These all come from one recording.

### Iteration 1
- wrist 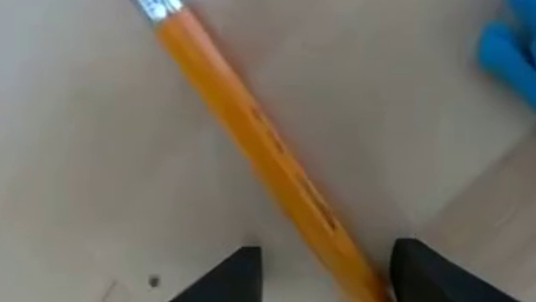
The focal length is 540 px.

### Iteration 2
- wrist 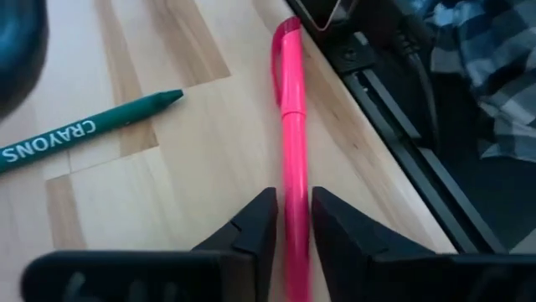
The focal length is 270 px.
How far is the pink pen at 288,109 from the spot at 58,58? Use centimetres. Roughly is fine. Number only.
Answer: 10
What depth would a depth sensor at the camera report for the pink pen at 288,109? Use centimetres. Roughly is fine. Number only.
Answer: 10
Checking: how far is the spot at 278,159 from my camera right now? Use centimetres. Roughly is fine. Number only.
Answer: 11
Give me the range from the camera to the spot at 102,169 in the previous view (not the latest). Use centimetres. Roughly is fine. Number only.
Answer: 10
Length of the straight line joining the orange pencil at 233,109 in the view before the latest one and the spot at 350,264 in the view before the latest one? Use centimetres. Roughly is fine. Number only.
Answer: 4
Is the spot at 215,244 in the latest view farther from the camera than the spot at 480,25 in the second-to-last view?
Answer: nope
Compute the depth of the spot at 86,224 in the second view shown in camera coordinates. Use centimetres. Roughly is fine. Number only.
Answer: 9
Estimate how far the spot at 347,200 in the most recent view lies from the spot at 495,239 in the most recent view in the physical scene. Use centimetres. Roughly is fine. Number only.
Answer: 6
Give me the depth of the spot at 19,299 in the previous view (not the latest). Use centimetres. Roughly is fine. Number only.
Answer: 11
